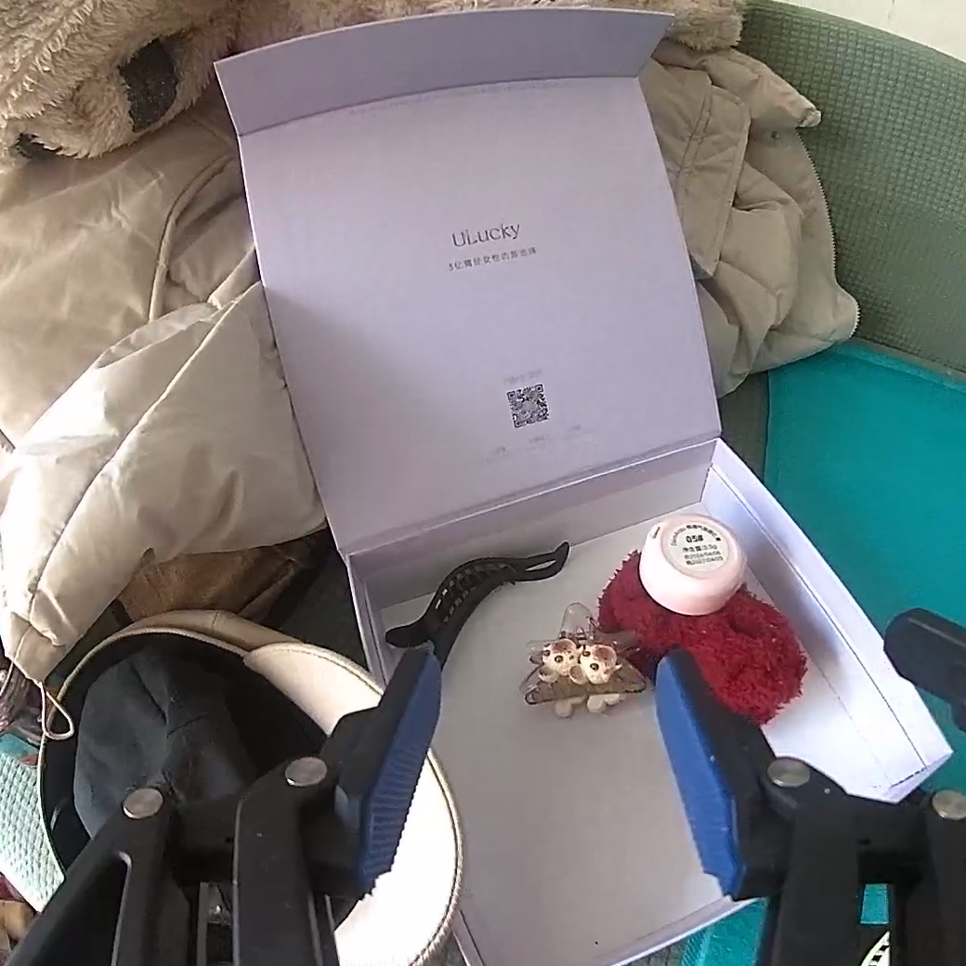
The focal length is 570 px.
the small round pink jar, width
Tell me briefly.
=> I'd say 5.0 cm.
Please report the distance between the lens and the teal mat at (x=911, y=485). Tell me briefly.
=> That's 38.3 cm.
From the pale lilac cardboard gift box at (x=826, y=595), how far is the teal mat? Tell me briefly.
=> Close to 19.1 cm.
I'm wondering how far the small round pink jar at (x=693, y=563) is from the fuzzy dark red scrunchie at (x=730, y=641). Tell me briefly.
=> Straight line: 4.0 cm.
